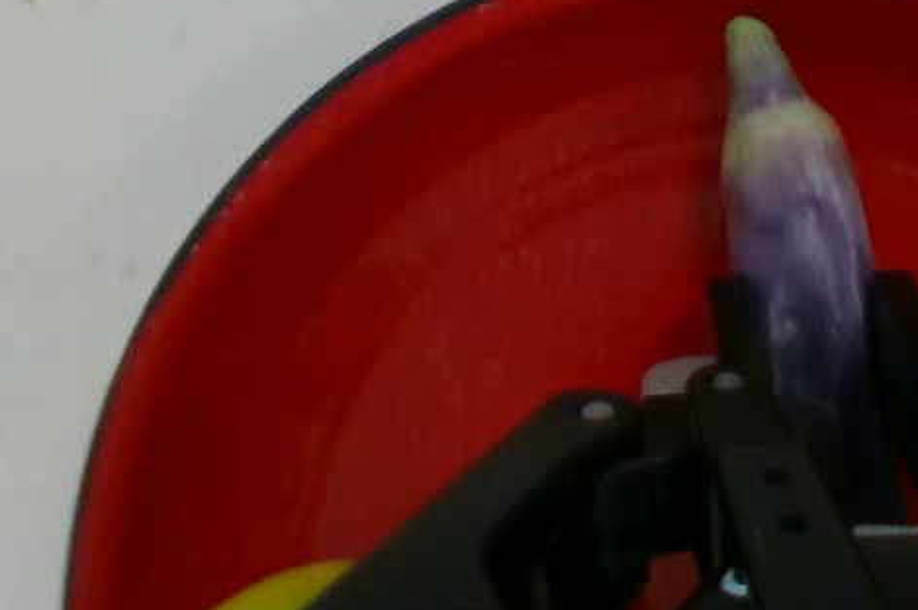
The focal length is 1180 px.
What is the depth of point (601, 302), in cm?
24.4
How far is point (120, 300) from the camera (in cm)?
27.8
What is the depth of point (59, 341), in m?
0.280
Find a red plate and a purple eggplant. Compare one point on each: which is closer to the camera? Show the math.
Red plate: at (478, 231), depth ≈ 25.0 cm
Purple eggplant: at (801, 245), depth ≈ 19.2 cm
Compare the depths: 19.2 < 25.0
Answer: purple eggplant
